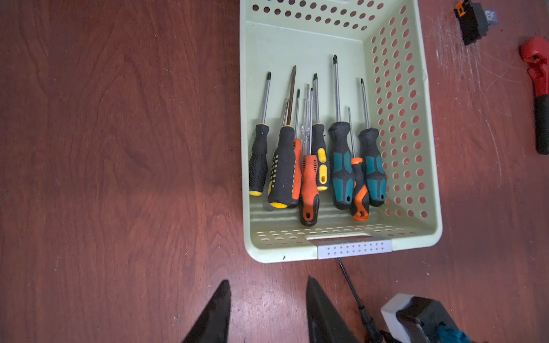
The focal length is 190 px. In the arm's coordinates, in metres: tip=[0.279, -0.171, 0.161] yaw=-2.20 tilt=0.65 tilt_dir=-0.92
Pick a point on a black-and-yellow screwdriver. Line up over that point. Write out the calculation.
Black-and-yellow screwdriver: at (283, 172)
Spot straight below the gripper: (253, 250)
Gap right in the image ≈ 0.038 m
Gap up in the image ≈ 0.071 m
Image right, in the arm's axes = (cos(yaw), sin(yaw)) = (cos(-2.20), sin(-2.20)) = (-0.589, -0.808)
Image up, in the arm's axes = (-sin(yaw), cos(yaw)) = (0.808, -0.589)
Move = gap right * image right + gap up * image up = 0.038 * (-0.589, -0.808) + 0.071 * (0.808, -0.589) = (0.035, -0.073) m
New position = tip + move = (0.279, -0.171) + (0.035, -0.073) = (0.314, -0.244) m
Distance to move = sqrt(0.035^2 + (-0.073)^2) = 0.081 m
Lined up to begin with (within 0.02 m)? 0.081 >= 0.02, so no
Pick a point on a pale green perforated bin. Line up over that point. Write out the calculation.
Pale green perforated bin: at (292, 32)
Spot straight below the gripper: (253, 250)
Gap right in the image ≈ 0.065 m
Gap up in the image ≈ 0.273 m
Image right, in the arm's axes = (cos(yaw), sin(yaw)) = (cos(-2.20), sin(-2.20)) = (-0.589, -0.808)
Image up, in the arm's axes = (-sin(yaw), cos(yaw)) = (0.808, -0.589)
Move = gap right * image right + gap up * image up = 0.065 * (-0.589, -0.808) + 0.273 * (0.808, -0.589) = (0.182, -0.213) m
New position = tip + move = (0.279, -0.171) + (0.182, -0.213) = (0.461, -0.384) m
Distance to move = sqrt(0.182^2 + (-0.213)^2) = 0.280 m
Lined up to begin with (within 0.02 m)? 0.280 >= 0.02, so no
